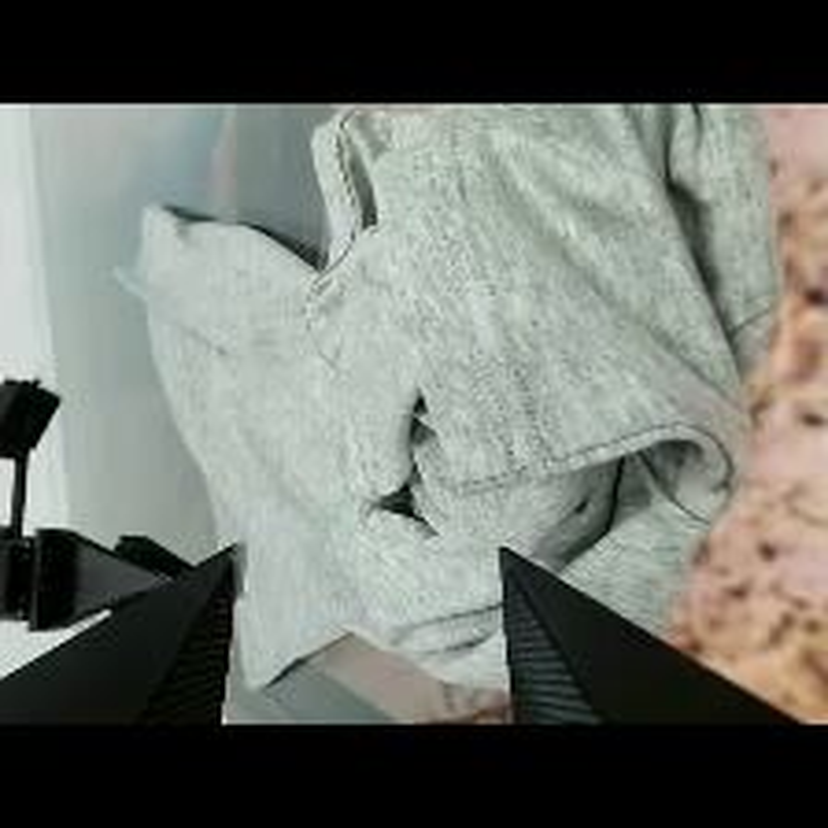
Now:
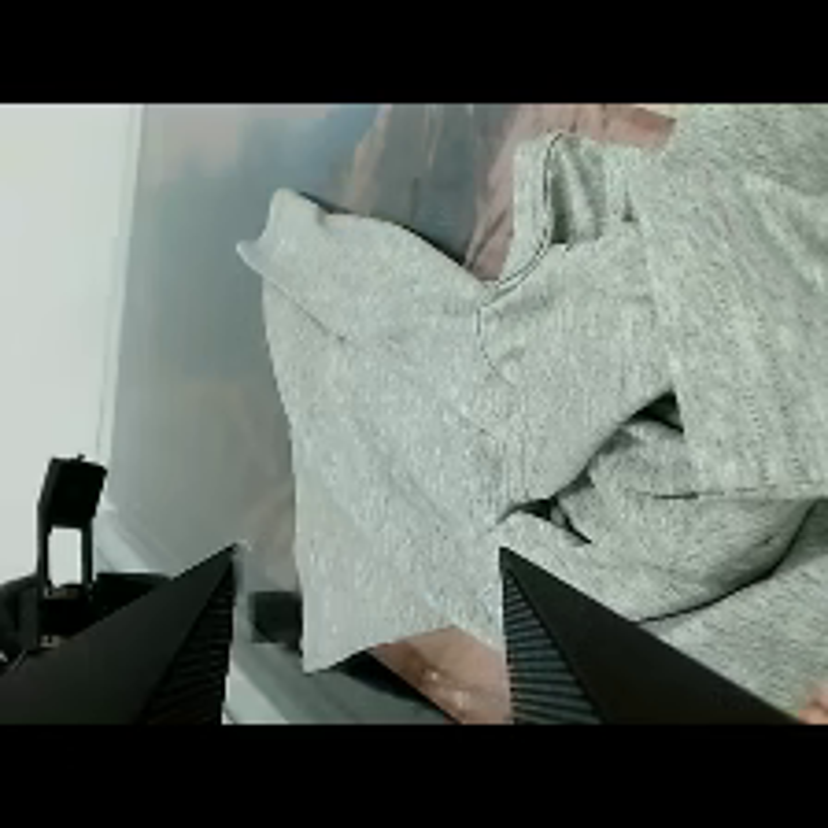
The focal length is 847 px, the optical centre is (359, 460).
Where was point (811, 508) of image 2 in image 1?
[618, 468]
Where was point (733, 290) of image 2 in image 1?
[464, 263]
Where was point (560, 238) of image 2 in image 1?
[371, 220]
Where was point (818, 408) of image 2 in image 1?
[555, 377]
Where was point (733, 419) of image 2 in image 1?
[476, 403]
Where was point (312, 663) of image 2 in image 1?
[253, 682]
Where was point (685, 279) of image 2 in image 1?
[419, 259]
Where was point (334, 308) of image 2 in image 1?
[208, 321]
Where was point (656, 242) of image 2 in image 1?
[390, 224]
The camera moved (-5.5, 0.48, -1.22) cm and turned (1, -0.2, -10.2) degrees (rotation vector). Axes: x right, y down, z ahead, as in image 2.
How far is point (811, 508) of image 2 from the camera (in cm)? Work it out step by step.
In image 1: (618, 468)
Lens distortion: small
Without the rotation = (618, 468) rotated by (-1, 0.2, 10.2) degrees = (615, 529)
Shift in x = 615 − 811 = -196 px
Pixels from centre = 615 − 359 = 256 px
Depth = (focal length × move right − pixels from centre × move ahead) ÷ shift = (847 × (-5.5) − 256 × (-1.22)) ÷ (-196) = (-4658.5 − (-312.32)) ÷ (-196) = -4346.18 ÷ (-196) = 22.2 cm
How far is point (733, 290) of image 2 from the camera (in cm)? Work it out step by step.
In image 1: (464, 263)
Lens distortion: small
Without the rotation = (464, 263) rotated by (-1, 0.2, 10.2) degrees = (498, 300)
Shift in x = 498 − 733 = -235 px
Pixels from centre = 498 − 359 = 139 px
Depth = (focal length × move right − pixels from centre × move ahead) ÷ shift = (847 × (-5.5) − 139 × (-1.22)) ÷ (-235) = (-4658.5 − (-169.58)) ÷ (-235) = -4488.92 ÷ (-235) = 19.1 cm
